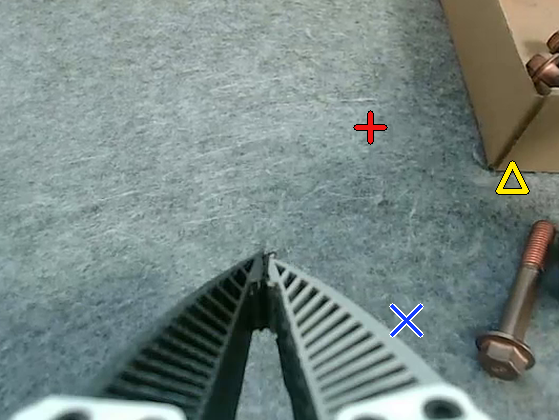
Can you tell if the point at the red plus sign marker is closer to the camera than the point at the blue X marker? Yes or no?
No
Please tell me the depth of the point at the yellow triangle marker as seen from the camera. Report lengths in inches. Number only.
8.8
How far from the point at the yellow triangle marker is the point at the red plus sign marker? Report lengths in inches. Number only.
2.8
